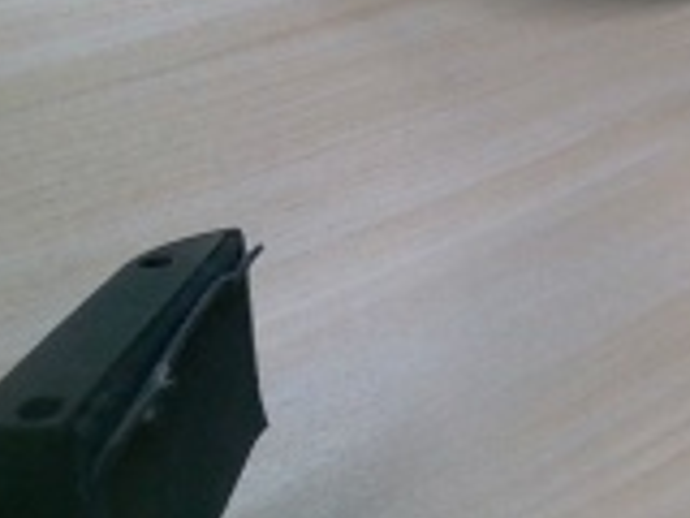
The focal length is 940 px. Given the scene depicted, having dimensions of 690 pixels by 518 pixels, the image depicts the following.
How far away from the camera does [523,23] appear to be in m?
0.202

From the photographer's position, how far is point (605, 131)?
0.624 feet

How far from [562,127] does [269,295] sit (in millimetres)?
72

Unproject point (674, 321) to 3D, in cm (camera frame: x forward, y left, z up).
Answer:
(17.0, -6.2, -1.2)

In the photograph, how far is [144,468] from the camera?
76mm

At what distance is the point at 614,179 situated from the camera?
18.5 centimetres

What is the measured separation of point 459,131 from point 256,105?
0.039 meters

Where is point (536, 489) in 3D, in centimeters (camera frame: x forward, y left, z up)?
(15.0, -3.1, -3.7)

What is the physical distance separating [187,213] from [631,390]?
0.083 m

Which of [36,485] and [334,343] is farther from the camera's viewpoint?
[334,343]

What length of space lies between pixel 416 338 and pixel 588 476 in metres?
0.037

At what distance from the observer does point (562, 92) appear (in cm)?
19.4

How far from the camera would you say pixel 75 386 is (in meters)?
0.072

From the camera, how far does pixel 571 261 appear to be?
17.3cm

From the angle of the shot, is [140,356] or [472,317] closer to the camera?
[140,356]

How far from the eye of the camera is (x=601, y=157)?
0.612 feet

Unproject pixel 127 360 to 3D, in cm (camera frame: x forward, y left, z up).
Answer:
(7.6, 1.6, -0.8)

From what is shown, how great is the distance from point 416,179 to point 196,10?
0.178 ft

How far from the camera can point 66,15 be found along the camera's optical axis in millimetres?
181

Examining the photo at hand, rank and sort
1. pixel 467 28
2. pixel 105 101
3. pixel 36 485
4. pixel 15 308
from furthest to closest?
1. pixel 467 28
2. pixel 105 101
3. pixel 15 308
4. pixel 36 485

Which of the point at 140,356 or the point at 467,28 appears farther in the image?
the point at 467,28

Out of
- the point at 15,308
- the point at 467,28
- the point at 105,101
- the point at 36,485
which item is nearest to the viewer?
the point at 36,485
